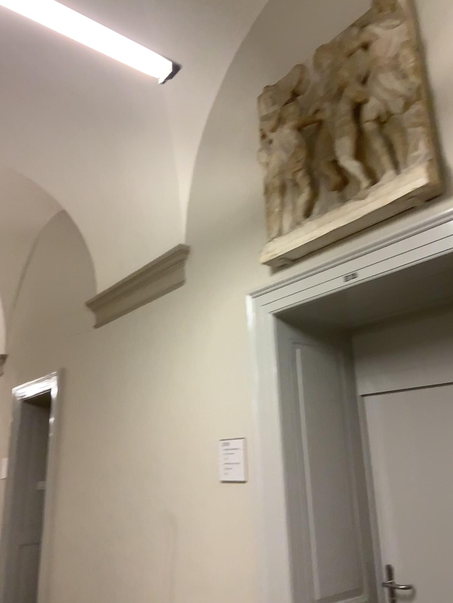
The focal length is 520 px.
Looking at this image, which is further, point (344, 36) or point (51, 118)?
point (51, 118)

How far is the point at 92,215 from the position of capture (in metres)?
4.51

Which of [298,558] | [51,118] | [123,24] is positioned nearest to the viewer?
[298,558]

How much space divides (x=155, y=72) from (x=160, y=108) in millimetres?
1827

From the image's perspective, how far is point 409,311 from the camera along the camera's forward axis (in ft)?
8.81

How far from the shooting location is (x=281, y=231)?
262cm

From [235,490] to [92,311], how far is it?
2325 millimetres

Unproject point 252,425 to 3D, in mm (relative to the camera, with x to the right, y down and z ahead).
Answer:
(131, 634, 2647)

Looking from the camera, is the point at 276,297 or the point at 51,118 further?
the point at 51,118

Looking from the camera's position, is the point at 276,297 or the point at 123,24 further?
the point at 123,24

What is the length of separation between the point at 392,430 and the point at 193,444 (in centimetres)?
112

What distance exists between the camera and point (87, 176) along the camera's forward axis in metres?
4.36

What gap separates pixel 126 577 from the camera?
11.4 ft

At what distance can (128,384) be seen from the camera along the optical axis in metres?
3.84

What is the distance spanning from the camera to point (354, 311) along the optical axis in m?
2.64

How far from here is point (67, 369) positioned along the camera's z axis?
14.8ft

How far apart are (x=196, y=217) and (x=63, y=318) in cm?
193

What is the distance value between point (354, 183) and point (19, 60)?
3.04 metres

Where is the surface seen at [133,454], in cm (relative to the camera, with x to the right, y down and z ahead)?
(-65, 107, 362)

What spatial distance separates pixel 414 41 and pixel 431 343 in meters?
1.42

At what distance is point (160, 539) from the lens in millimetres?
3172

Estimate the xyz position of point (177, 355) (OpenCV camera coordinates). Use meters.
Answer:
(-0.32, 0.35, 3.35)

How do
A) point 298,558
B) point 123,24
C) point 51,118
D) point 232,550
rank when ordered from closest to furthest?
1. point 298,558
2. point 232,550
3. point 123,24
4. point 51,118
